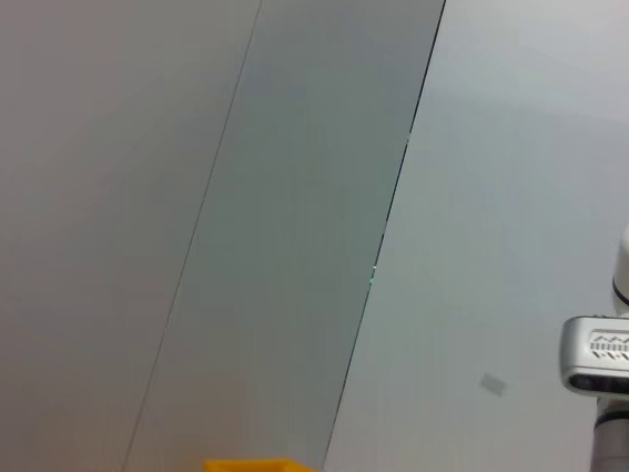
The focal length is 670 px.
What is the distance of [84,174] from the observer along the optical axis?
1.719 ft

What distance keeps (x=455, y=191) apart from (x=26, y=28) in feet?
2.131

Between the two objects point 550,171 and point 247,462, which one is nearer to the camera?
point 247,462

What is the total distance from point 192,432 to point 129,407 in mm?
104

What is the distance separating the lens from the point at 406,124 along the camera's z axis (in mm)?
1002

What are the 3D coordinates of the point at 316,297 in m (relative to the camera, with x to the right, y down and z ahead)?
(0.003, 0.078, 0.863)

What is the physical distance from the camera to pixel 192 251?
646 millimetres

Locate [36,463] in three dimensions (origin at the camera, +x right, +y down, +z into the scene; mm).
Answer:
(-219, 179, 530)

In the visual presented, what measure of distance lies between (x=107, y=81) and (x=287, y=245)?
1.038 ft

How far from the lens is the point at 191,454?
69.4cm

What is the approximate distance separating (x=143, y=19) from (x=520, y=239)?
0.589 meters

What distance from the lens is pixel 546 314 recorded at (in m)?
0.896

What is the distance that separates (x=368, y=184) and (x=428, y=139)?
13.5 cm

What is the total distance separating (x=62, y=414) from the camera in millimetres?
545

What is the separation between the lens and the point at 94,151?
1.735 feet

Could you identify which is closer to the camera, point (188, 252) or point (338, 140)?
point (188, 252)

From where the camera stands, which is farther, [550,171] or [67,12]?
[550,171]

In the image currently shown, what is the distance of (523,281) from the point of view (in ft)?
3.001

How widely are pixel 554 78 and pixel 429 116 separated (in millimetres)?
174

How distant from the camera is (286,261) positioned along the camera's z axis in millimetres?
788

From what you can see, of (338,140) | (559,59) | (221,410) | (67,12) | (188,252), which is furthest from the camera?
(559,59)

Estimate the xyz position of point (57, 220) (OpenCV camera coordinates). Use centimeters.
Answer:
(-19.5, -1.2, 51.0)

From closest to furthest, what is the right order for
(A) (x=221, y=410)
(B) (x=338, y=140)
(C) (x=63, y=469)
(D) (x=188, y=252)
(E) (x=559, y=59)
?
(C) (x=63, y=469), (D) (x=188, y=252), (A) (x=221, y=410), (B) (x=338, y=140), (E) (x=559, y=59)
